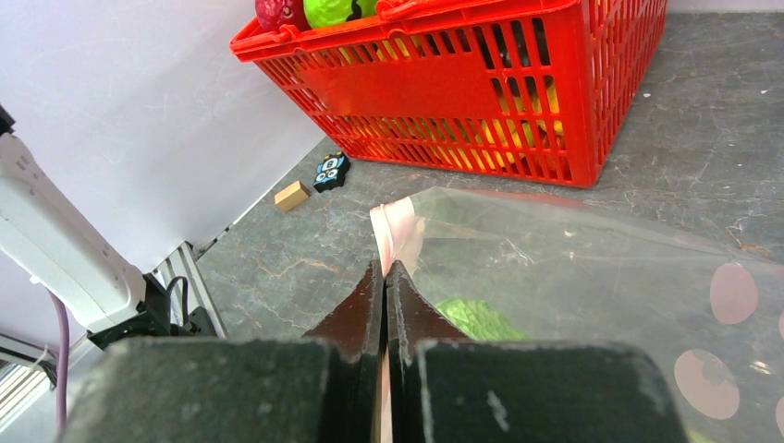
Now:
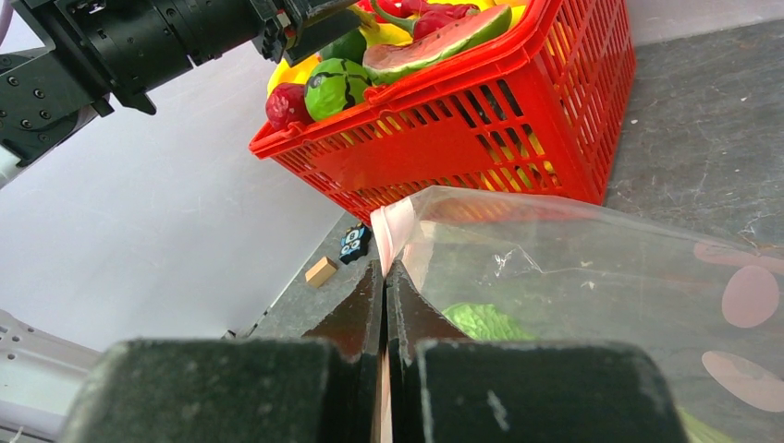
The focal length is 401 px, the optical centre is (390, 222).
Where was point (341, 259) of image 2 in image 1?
[315, 187]
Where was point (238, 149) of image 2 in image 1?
[216, 46]
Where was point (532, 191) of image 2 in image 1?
[534, 150]
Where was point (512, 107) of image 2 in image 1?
[540, 53]
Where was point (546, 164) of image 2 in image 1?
[557, 124]
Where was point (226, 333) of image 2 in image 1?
[183, 244]
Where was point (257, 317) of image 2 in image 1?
[218, 232]
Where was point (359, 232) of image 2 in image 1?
[337, 161]
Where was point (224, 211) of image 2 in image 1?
[192, 114]
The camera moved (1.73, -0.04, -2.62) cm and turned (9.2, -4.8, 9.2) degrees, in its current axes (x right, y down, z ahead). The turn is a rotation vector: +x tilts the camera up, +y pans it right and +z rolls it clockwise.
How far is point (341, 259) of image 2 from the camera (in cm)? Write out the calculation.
Match in image 1: (315, 187)
Lens distortion: small
Without the rotation = (315, 187) rotated by (-9.2, 4.8, -9.2) degrees = (350, 261)
Disparity in x = 350 - 341 = 9 px, too small to triangulate
Depth by eye ≈ 67.3 cm
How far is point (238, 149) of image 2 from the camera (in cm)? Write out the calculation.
Match in image 1: (216, 46)
Lens distortion: small
Without the rotation = (216, 46) rotated by (-9.2, 4.8, -9.2) degrees = (243, 147)
Disparity in x = 243 - 238 = 5 px, too small to triangulate
Depth by eye ≈ 74.6 cm
